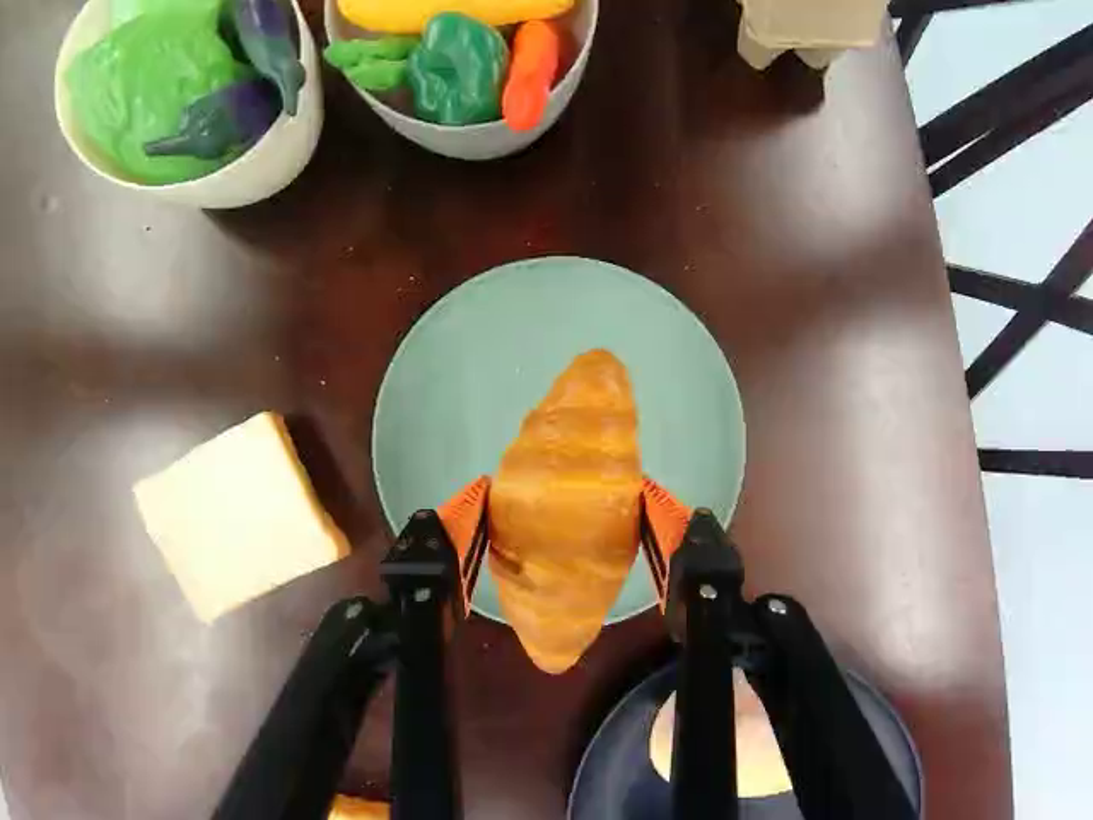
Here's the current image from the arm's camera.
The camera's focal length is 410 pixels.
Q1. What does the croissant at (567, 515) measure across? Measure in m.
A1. 0.059 m.

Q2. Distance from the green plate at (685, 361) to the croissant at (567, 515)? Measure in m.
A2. 0.180 m.

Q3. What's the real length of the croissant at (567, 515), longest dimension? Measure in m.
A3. 0.127 m.

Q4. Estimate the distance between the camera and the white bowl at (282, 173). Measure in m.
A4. 0.267 m.

